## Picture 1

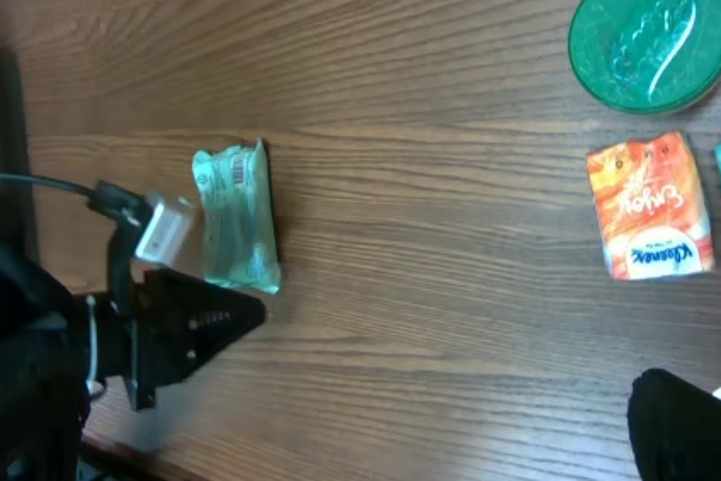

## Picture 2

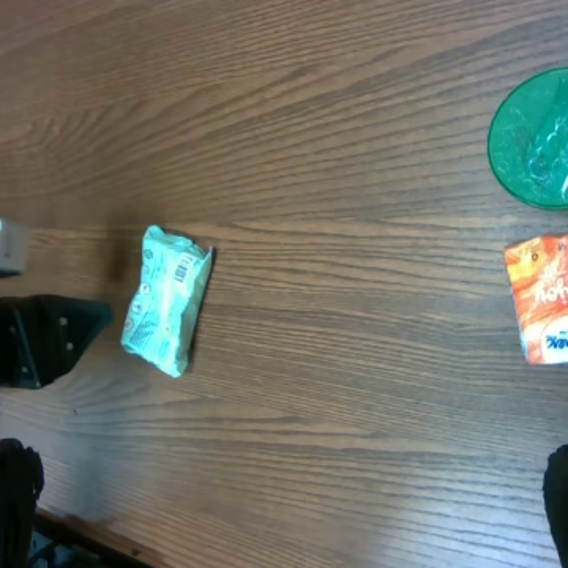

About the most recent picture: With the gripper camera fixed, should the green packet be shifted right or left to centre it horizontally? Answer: Right
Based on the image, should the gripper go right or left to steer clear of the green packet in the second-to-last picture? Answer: Right
